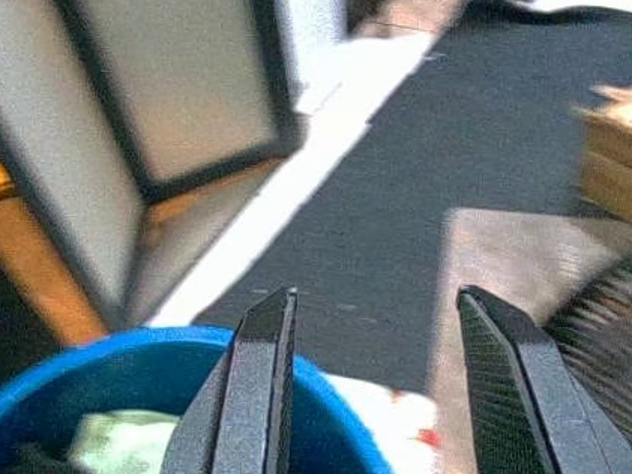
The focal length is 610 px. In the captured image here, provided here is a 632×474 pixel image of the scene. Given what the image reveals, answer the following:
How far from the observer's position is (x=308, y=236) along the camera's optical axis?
3.640 ft

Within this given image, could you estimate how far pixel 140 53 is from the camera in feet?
3.28

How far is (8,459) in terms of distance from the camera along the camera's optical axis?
0.40m

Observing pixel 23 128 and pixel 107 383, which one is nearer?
pixel 107 383

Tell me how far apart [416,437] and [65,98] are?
688 mm

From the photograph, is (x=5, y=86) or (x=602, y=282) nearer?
(x=602, y=282)

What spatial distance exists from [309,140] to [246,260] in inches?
12.84

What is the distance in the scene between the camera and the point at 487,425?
0.09 metres

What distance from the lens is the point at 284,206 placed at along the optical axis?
1.17 m

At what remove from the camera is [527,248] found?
1019mm

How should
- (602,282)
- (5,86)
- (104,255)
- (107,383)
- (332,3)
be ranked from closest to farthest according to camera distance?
(602,282)
(107,383)
(5,86)
(104,255)
(332,3)

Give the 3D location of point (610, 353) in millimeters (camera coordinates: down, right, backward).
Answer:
(71, 179, -372)

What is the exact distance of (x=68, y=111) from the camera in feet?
3.00

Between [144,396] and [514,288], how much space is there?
68.9 centimetres

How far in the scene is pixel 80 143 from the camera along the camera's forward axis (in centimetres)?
94.0

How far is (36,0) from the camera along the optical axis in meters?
0.86

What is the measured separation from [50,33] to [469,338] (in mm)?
932

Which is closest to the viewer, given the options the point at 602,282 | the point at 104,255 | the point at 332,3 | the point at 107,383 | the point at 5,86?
the point at 602,282

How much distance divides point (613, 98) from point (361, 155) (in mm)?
524

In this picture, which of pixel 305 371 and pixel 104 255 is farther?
pixel 104 255

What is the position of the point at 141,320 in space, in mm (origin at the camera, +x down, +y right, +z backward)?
(141, -292, -1033)

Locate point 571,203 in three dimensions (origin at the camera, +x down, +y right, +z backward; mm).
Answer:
(-59, 447, -1069)

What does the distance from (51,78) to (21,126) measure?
0.11m
